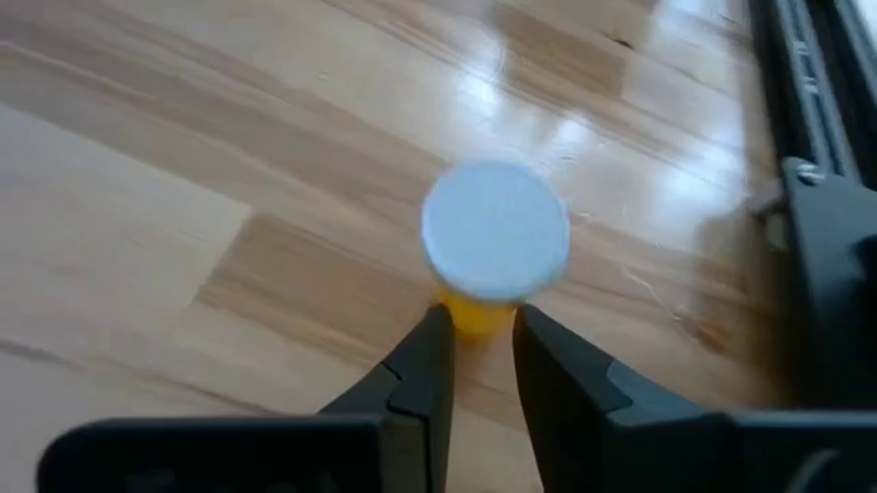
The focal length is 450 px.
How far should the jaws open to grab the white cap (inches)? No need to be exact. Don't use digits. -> one inch
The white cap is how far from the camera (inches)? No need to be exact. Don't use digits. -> three inches
